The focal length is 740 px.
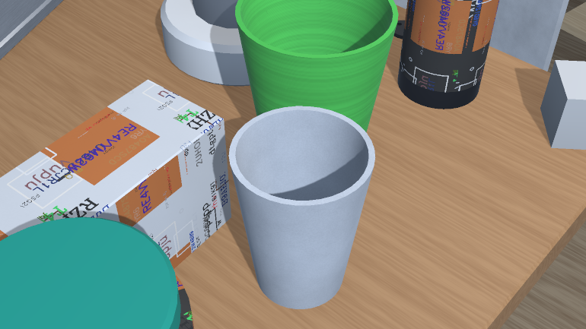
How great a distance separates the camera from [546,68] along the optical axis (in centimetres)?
129.0

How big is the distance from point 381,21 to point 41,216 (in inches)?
8.60

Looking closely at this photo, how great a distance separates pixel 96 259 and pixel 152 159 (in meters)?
0.091

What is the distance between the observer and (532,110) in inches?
19.97

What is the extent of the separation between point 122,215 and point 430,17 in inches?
9.25

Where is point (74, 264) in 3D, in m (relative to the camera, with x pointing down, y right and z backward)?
(0.037, -0.080, -0.272)

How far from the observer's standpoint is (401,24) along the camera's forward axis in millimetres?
580

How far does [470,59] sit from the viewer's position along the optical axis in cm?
48.2

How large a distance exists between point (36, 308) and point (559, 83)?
34.9 cm

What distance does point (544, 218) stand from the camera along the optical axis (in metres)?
0.435

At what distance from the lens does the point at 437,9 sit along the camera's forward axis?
457 millimetres

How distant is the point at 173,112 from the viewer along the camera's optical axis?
383 millimetres

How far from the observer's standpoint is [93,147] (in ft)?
1.192

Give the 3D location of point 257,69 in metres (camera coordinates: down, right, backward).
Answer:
(-0.052, -0.019, -0.403)

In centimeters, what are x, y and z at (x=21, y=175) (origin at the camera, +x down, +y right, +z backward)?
(0.5, -12.8, -34.9)

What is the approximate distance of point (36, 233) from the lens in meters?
0.283

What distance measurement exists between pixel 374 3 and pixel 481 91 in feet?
0.436

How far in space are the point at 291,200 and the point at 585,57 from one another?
5.573 feet
